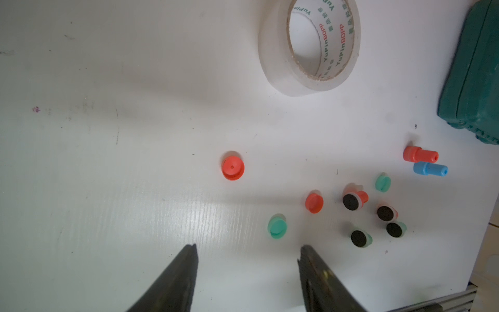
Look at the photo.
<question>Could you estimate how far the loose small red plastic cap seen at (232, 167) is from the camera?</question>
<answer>202 mm</answer>
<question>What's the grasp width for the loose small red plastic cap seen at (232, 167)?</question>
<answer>27 mm</answer>
